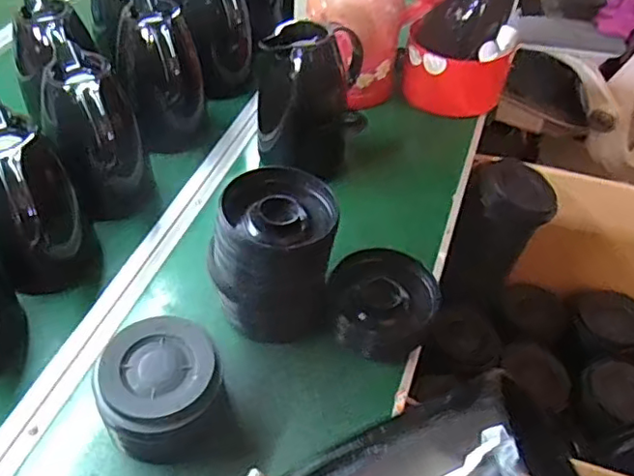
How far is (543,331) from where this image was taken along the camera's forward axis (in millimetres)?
1033

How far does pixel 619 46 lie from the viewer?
1.31 metres

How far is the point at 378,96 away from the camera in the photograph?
1019mm

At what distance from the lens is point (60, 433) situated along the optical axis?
1.960 ft

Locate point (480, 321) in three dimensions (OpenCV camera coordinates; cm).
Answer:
(26.1, 13.4, 96.4)

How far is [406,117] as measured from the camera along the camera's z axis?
1066mm

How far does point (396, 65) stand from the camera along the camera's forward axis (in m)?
1.03

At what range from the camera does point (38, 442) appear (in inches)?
22.94

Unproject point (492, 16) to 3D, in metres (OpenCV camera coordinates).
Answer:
(0.269, -0.341, 0.931)

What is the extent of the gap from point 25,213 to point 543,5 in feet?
4.15

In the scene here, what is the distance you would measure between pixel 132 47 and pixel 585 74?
3.247 feet

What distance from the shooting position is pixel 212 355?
57.6 centimetres

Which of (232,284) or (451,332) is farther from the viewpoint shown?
(451,332)

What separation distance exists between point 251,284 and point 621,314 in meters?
0.70

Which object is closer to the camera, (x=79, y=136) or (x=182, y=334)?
(x=182, y=334)

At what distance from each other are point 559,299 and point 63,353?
79.9cm

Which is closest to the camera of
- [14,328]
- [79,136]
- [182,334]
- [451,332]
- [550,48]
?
[182,334]

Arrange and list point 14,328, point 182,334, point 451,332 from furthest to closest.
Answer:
point 451,332 → point 14,328 → point 182,334

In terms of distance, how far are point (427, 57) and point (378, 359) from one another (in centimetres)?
52.3

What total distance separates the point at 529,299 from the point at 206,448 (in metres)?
0.66

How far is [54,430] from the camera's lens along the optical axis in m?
0.60

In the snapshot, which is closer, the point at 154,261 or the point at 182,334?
the point at 182,334

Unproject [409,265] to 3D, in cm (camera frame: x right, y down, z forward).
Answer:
(10.5, 3.2, 68.4)
